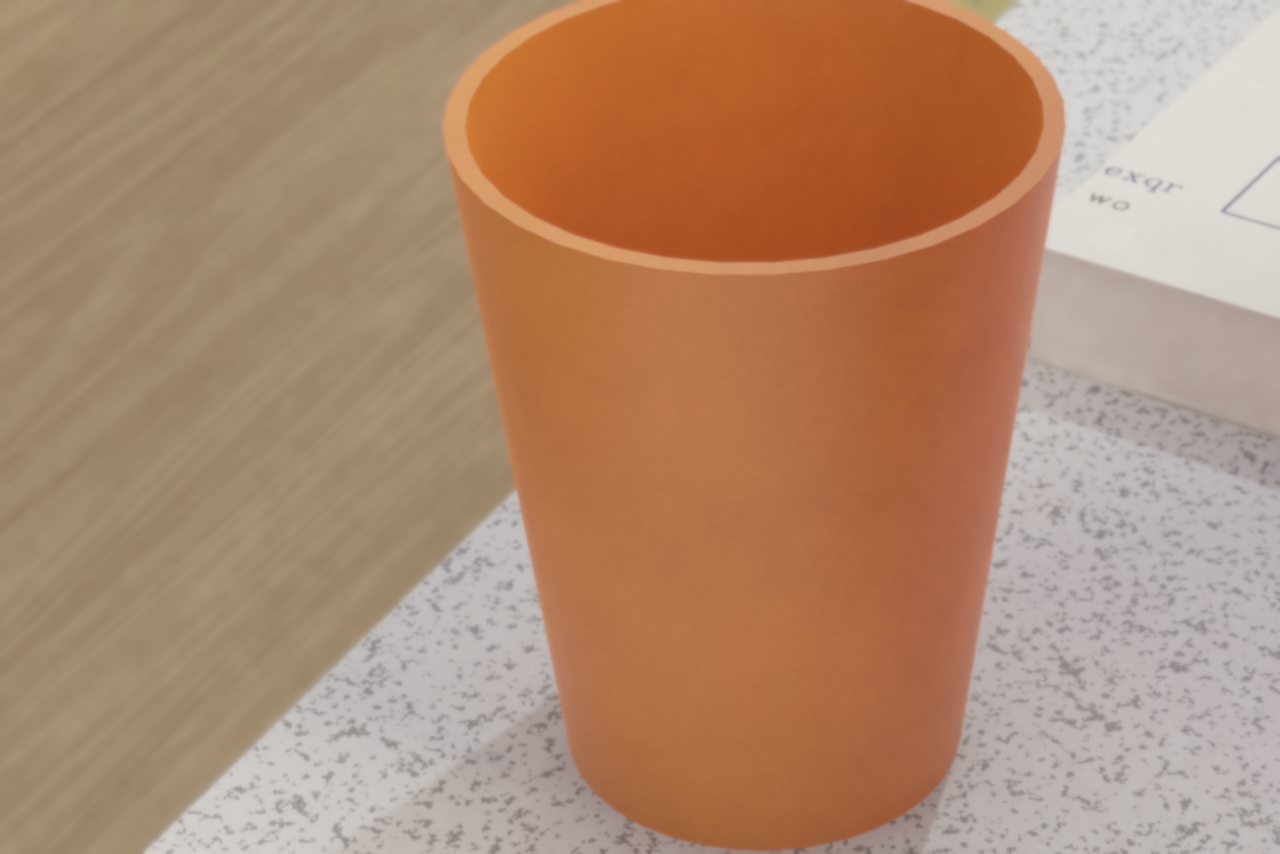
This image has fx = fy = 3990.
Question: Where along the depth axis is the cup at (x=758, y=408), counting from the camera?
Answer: Somewhere near 52.9 centimetres.

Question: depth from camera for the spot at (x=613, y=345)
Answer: Looks like 52.8 centimetres.

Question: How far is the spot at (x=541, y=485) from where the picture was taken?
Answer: The camera is 55.9 centimetres from the spot at (x=541, y=485).

